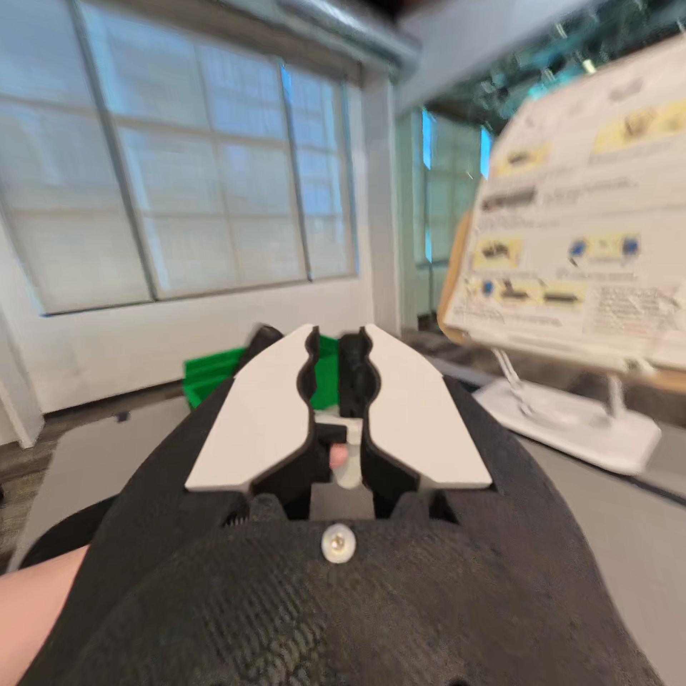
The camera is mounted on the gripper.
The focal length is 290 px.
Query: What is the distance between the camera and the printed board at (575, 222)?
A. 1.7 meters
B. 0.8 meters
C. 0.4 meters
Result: C.
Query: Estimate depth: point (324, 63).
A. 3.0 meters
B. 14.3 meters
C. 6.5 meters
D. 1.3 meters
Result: A.
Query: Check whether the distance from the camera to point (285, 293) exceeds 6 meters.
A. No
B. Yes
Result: A.
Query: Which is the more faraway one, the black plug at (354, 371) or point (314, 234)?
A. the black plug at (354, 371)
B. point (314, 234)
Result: B.
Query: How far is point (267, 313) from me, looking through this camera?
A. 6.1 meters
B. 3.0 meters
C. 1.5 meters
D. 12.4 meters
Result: B.
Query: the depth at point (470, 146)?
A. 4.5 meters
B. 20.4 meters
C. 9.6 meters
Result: A.
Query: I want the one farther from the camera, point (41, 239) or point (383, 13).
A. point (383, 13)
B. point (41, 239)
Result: A.
